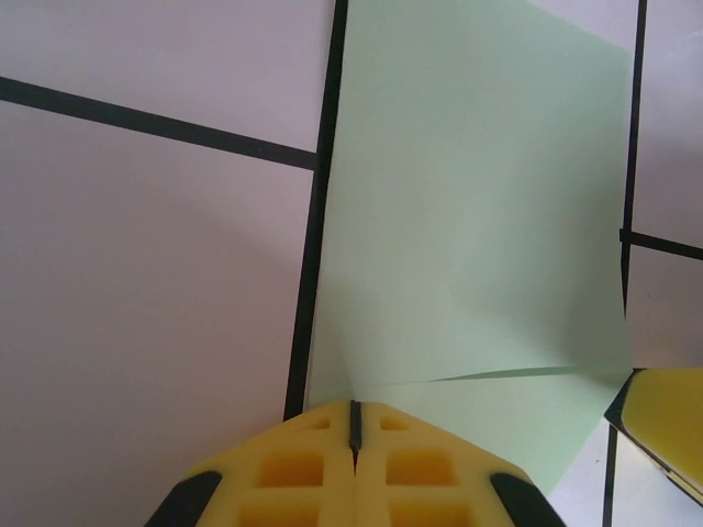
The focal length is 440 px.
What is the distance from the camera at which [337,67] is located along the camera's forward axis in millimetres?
97

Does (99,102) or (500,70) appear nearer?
(99,102)

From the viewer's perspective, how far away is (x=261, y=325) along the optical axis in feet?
0.294

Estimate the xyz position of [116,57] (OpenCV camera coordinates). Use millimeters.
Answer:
(-43, -39, 80)

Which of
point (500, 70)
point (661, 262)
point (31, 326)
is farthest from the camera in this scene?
point (661, 262)

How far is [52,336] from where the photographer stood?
75 mm

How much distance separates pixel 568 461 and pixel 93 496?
0.385 feet

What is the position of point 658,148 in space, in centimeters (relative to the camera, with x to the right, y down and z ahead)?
(10.1, -3.8, 14.0)

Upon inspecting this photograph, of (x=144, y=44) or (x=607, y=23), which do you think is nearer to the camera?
(x=144, y=44)

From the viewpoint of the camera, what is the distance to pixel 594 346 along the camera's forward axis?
12.7 centimetres

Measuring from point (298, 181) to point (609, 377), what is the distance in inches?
4.26

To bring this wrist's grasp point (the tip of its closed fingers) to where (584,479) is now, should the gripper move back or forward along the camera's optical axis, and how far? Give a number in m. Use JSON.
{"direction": "forward", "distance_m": 0.030}

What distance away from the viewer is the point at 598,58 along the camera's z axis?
0.427 feet

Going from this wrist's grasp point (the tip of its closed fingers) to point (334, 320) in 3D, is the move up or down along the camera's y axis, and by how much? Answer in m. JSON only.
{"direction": "up", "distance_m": 0.022}

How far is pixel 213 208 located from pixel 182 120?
1.8cm

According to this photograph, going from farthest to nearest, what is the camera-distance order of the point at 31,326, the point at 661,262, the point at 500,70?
the point at 661,262 → the point at 500,70 → the point at 31,326

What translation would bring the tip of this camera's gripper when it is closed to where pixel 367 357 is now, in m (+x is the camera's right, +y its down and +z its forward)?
(0.003, -0.014, 0.005)

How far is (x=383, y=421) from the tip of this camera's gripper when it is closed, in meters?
0.014

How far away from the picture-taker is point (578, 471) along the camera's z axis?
0.403 feet

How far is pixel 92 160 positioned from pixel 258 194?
3.1cm

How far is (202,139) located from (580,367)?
0.116 m

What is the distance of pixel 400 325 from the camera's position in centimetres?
10.2

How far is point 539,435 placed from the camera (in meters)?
0.118

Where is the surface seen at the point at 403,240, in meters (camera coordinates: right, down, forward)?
(0.013, -0.006, 0.103)

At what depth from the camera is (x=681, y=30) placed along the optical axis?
146mm

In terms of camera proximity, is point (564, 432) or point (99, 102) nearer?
point (99, 102)
